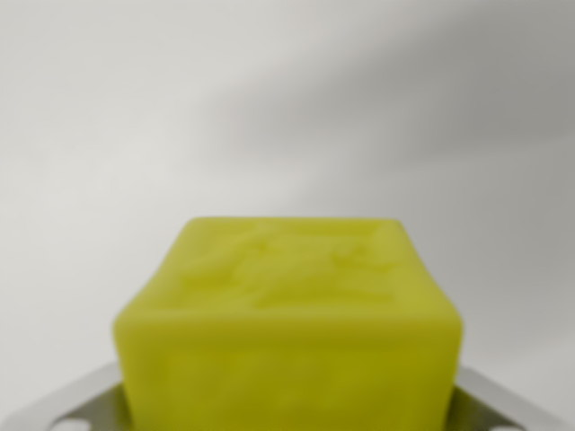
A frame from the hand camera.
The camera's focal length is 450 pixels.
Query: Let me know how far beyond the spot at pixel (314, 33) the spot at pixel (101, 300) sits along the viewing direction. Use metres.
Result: Something like 0.049 m.
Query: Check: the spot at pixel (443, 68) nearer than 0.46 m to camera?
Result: yes
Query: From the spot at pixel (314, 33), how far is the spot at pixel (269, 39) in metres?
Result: 0.025 m or so.
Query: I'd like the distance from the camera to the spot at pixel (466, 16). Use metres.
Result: The camera is 0.250 m from the spot at pixel (466, 16).
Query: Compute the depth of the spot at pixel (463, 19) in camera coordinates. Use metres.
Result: Roughly 0.251 m from the viewpoint.
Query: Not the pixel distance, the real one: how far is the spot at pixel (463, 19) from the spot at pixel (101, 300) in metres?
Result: About 0.278 m apart.
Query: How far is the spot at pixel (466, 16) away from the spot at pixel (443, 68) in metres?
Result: Best guess: 0.029 m.
